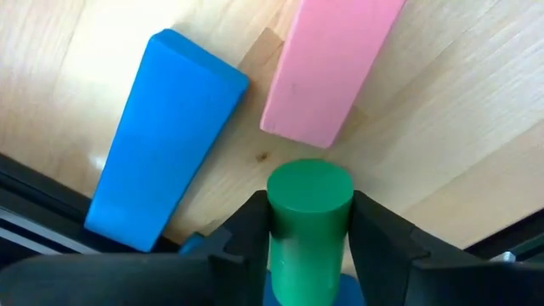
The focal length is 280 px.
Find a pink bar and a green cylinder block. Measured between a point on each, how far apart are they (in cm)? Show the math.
Pink bar: at (331, 64), depth ~ 7.6 cm
Green cylinder block: at (310, 183), depth ~ 9.5 cm
Difference in the image plane ~ 3.5 cm
Depth difference = 9.5 - 7.6 = 1.9 cm
Total distance = sqrt(difference in the image plane**2 + depth difference**2) = sqrt(3.5**2 + 1.9**2) = 4.0 cm
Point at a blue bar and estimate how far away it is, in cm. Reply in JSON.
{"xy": [166, 140], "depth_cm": 9.0}
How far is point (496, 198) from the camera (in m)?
0.12
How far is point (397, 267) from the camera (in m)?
0.06
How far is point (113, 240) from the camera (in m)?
0.13
